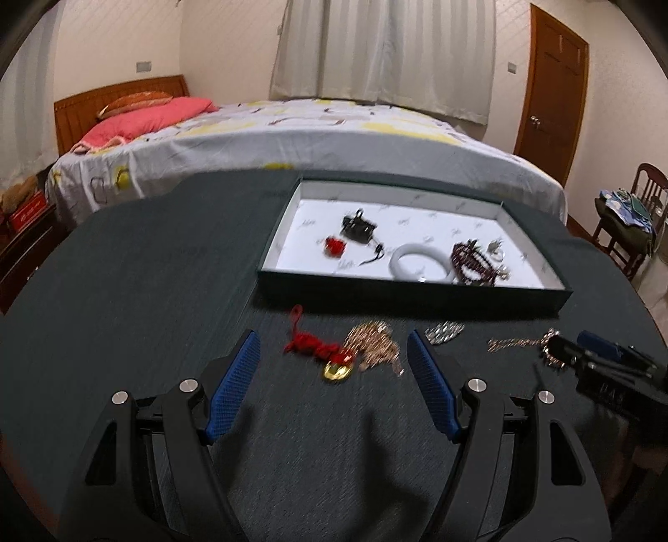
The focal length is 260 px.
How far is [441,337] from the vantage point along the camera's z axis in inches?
7.39

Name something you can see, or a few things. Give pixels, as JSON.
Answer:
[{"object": "gold chain", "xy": [373, 343]}, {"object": "wooden chair", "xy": [618, 229]}]

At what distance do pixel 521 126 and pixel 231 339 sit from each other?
2.499m

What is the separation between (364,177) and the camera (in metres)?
0.506

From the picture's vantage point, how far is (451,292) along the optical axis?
0.636ft

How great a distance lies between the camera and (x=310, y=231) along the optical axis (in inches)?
11.79

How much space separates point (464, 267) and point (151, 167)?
2.633 feet

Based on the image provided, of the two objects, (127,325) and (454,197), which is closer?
(127,325)

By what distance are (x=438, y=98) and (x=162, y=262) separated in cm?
196.3

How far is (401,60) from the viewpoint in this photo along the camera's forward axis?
1.315m

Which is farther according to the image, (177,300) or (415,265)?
(415,265)

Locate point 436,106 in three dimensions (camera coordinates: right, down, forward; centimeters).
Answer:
(74.1, -118.1, 149.1)

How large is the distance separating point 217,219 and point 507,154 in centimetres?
83.7

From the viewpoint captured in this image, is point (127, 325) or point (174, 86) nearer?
point (127, 325)

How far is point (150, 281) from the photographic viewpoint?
221 mm

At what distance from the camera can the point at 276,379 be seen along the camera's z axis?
0.161 meters

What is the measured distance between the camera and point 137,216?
1.071 ft

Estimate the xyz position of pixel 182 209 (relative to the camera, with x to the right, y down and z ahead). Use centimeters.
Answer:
(-23.5, -9.2, 34.1)
